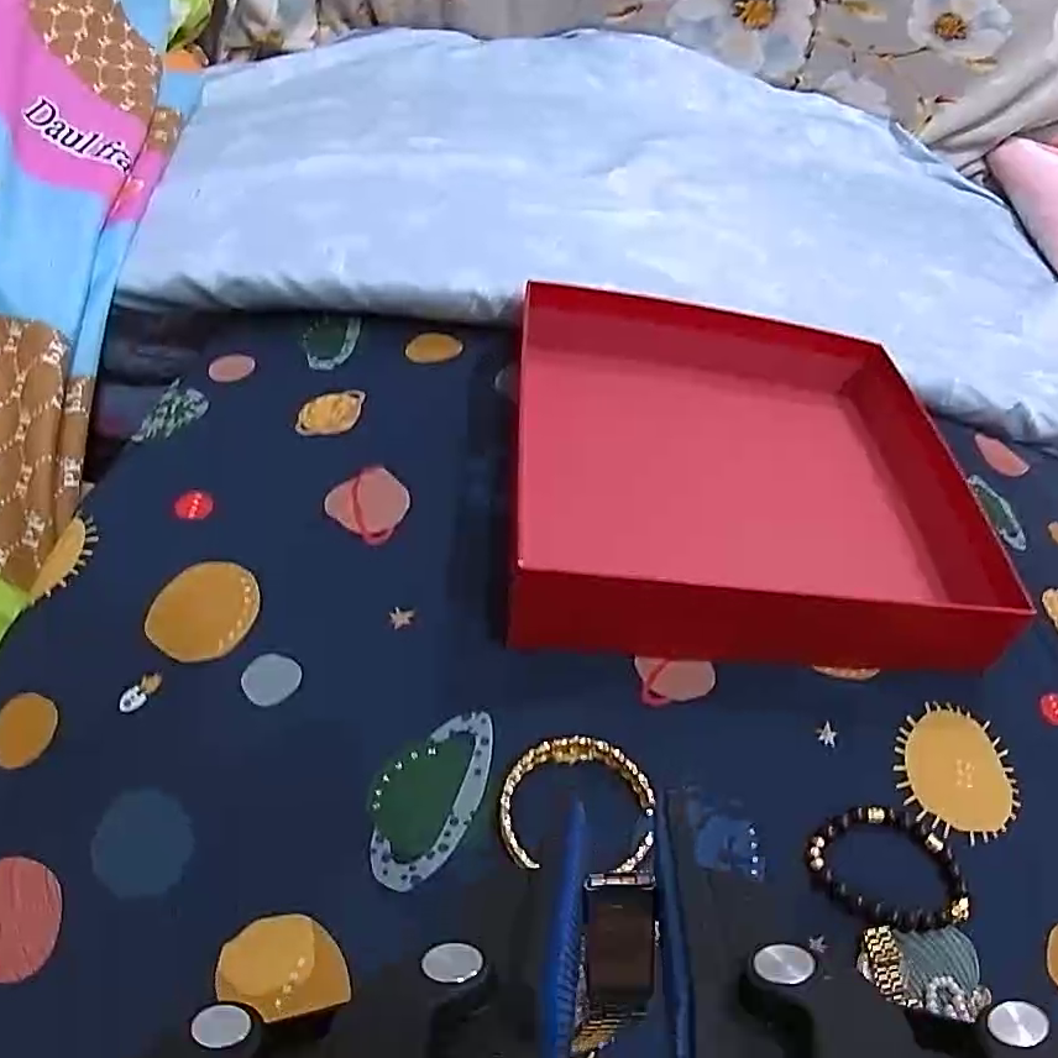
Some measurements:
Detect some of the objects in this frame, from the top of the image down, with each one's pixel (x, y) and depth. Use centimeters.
1. red box: [692, 482]; 40.8 cm
2. gold bracelet: [567, 749]; 28.8 cm
3. black beaded bracelet: [958, 909]; 27.3 cm

